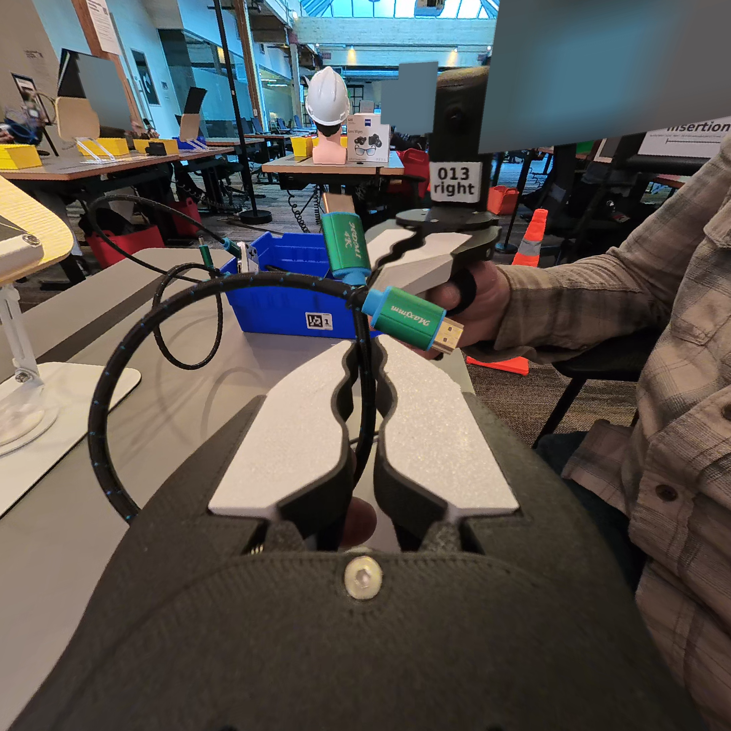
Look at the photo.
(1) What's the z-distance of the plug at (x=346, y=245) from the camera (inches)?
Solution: 5.2 inches
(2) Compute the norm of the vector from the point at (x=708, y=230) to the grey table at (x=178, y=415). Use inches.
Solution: 21.2 inches
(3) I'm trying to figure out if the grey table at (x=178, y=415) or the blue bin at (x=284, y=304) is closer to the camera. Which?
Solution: The grey table
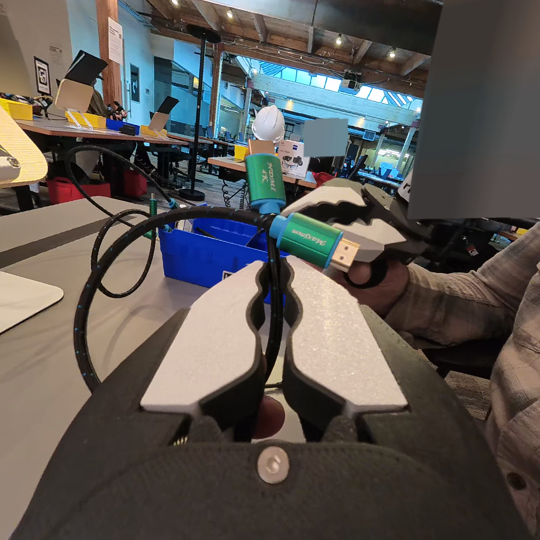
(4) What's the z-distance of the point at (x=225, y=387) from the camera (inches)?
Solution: 2.6 inches
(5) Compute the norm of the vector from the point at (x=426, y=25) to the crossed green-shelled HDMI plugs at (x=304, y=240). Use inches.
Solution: 187.0 inches
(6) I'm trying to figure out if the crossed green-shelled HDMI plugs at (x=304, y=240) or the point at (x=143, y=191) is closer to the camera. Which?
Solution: The crossed green-shelled HDMI plugs at (x=304, y=240)
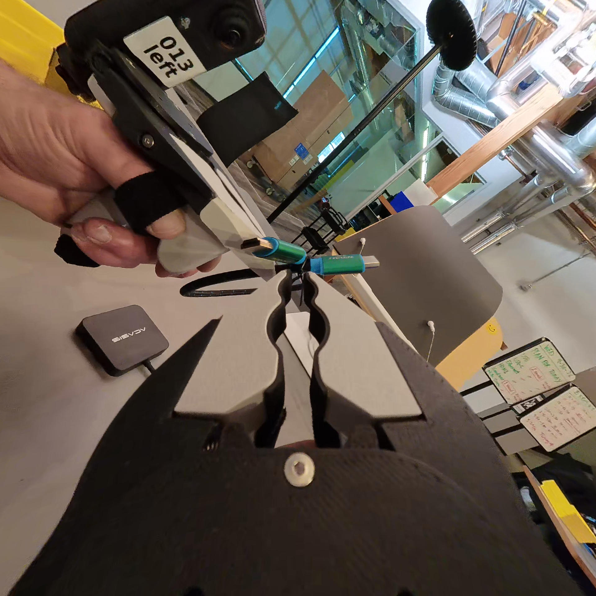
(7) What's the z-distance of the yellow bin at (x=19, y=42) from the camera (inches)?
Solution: 12.1 inches
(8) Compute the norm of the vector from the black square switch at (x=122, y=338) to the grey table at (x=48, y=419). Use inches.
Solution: 3.1 inches
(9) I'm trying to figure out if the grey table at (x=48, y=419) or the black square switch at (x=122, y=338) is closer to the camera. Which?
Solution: The grey table
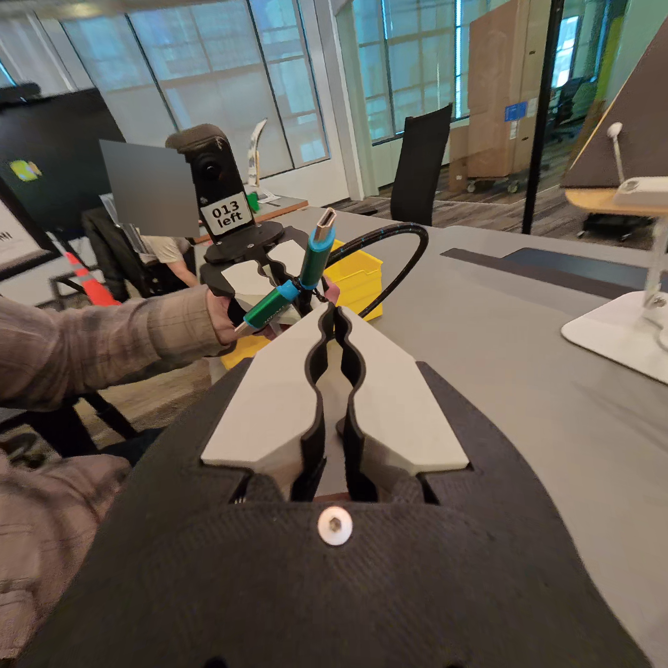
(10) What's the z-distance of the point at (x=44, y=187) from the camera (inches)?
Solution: 104.1 inches
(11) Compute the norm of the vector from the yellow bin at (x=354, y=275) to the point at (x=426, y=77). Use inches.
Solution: 250.6 inches
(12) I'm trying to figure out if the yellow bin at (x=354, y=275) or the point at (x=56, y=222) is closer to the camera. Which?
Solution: The yellow bin at (x=354, y=275)
